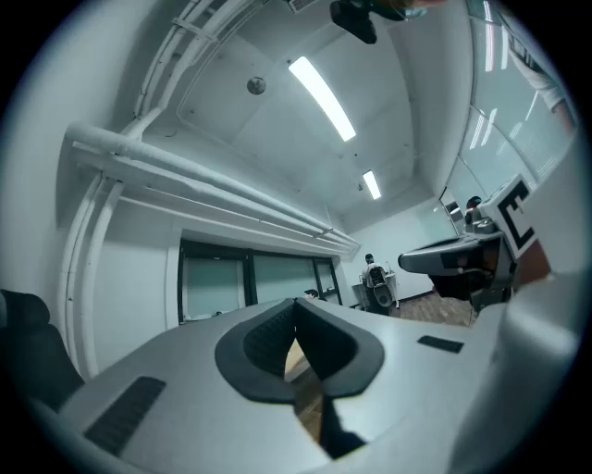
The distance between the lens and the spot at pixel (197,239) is 1.3 m.
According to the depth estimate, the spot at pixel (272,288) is 2.0 m from the camera.
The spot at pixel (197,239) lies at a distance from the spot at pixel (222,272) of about 0.5 m.
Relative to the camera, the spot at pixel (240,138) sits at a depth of 1.7 m.
